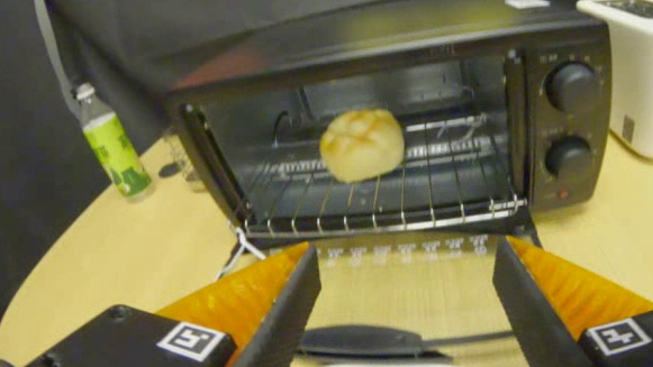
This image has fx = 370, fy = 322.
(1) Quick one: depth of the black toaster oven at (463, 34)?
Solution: 0.186 meters, roughly.
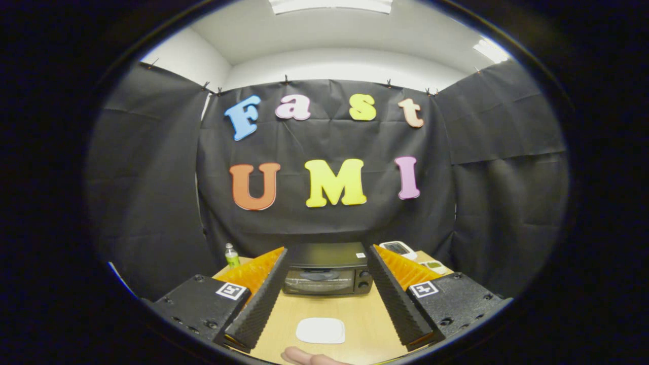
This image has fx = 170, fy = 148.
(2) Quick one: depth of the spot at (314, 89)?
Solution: 1.027 meters, roughly.
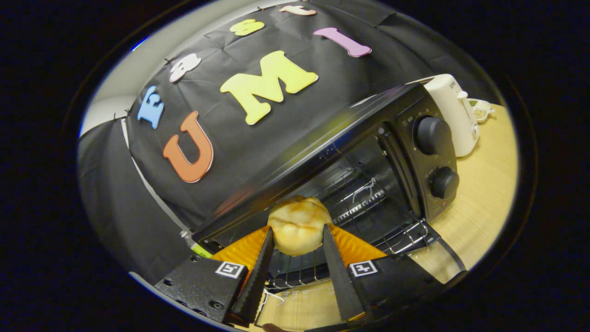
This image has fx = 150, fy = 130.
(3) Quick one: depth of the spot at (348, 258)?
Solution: 0.081 meters, roughly.
